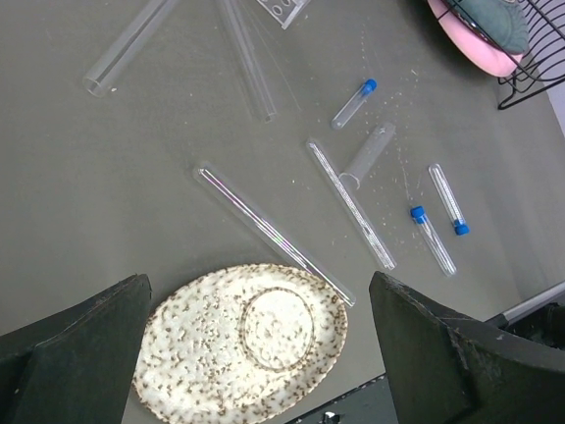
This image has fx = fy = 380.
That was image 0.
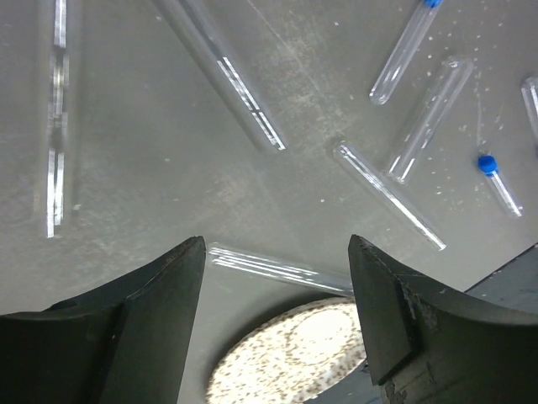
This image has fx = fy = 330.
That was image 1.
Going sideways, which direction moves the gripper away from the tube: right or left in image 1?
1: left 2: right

1

